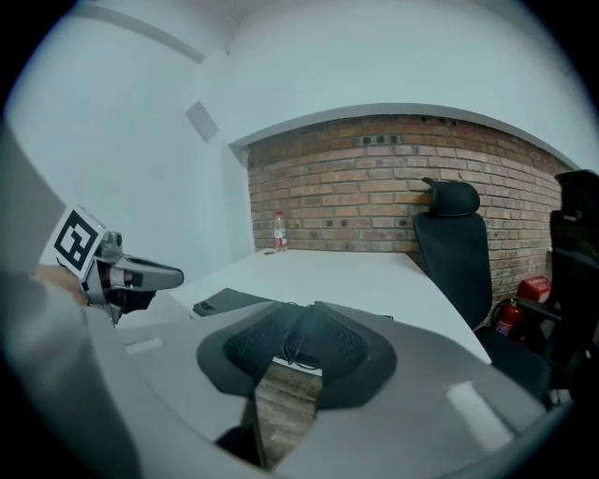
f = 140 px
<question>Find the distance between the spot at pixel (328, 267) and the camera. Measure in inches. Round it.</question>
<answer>21</answer>
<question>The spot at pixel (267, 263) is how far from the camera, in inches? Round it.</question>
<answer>25</answer>
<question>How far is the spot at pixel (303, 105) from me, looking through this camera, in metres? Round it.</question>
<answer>0.51</answer>
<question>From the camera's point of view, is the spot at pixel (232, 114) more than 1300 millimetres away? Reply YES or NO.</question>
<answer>NO.</answer>
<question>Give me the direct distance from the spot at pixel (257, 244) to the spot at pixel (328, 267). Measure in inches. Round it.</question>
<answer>22</answer>
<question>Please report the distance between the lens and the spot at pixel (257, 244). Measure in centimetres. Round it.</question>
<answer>92</answer>
